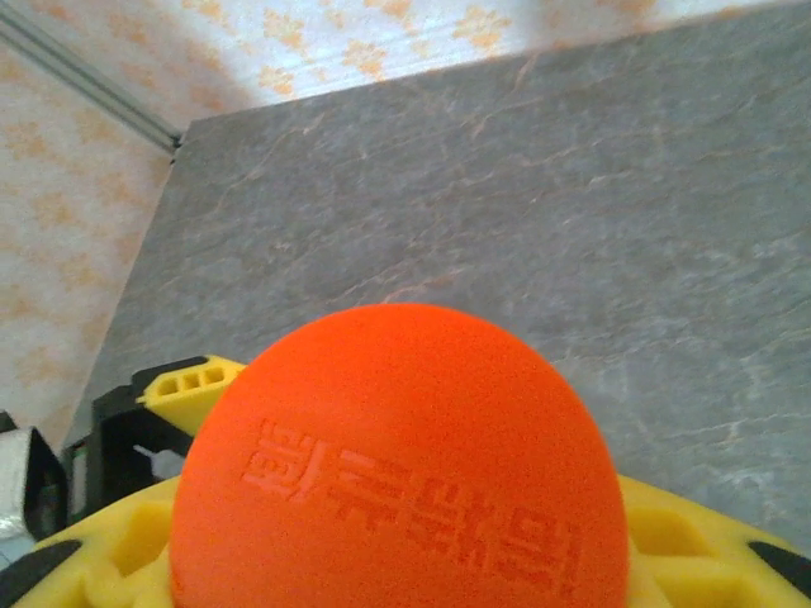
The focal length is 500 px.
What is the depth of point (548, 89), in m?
0.48
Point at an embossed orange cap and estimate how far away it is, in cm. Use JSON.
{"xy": [398, 459], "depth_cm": 5.4}
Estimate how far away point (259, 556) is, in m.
0.05
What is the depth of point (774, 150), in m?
0.36
